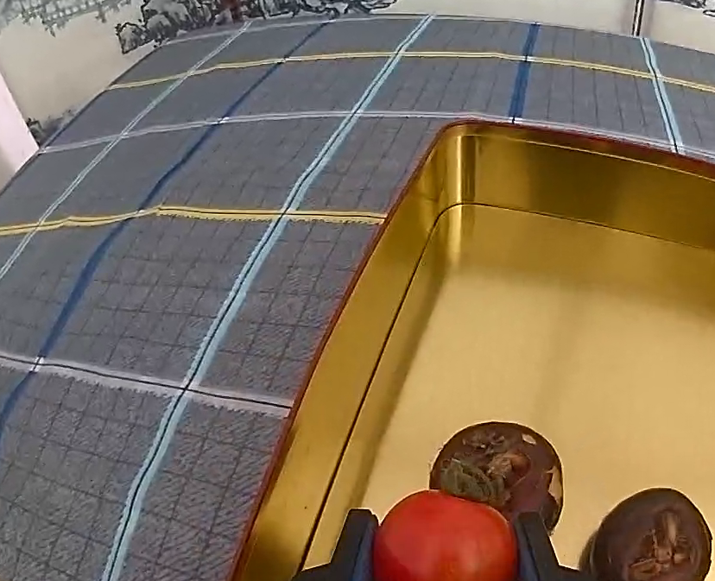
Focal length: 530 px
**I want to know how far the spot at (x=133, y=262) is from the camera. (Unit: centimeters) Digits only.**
27.6

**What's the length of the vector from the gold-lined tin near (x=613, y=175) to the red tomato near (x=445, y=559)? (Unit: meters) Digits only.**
0.186

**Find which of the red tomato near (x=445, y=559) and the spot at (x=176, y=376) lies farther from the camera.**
spot at (x=176, y=376)

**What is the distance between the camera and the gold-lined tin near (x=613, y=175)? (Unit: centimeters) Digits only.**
21.2

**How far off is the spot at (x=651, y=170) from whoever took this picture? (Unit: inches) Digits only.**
7.9

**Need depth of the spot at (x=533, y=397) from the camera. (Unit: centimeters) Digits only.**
18.0

